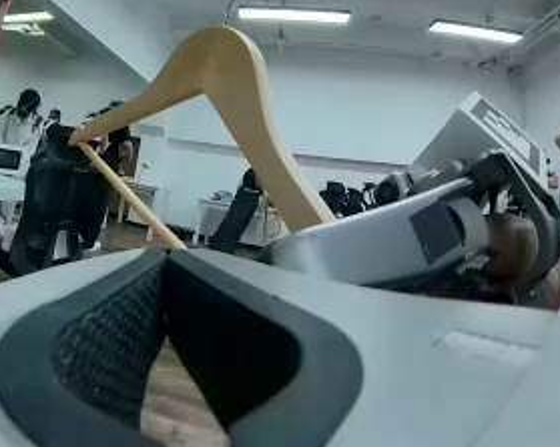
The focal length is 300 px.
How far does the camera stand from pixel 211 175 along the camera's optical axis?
4311mm

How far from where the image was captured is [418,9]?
3114 millimetres

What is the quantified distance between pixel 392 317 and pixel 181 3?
4265mm

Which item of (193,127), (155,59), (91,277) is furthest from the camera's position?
(193,127)

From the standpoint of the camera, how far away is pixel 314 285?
3.82 inches

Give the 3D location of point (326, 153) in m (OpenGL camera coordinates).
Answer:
(0.670, 0.945, -4.404)

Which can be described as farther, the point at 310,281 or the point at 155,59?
the point at 155,59

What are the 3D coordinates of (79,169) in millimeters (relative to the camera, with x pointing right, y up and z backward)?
(-972, 212, -1279)

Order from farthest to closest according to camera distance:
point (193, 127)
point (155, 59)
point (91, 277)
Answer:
point (193, 127), point (155, 59), point (91, 277)

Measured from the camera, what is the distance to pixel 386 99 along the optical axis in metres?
4.38

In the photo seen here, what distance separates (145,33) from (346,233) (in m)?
3.94

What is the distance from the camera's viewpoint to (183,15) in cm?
337.1

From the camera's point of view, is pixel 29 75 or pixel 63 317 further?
pixel 29 75

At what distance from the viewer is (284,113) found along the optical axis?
4264 millimetres

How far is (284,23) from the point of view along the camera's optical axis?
3499 millimetres

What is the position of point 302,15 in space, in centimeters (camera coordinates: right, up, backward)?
(36.8, 204.7, -271.1)

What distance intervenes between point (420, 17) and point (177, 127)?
371.5 centimetres

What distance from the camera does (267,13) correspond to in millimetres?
2674

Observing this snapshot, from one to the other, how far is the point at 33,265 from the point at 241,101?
1642 mm

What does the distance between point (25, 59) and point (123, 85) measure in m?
2.21

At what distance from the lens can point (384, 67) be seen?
4.31m

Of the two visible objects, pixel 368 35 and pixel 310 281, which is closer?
pixel 310 281

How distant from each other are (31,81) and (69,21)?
335.4 cm
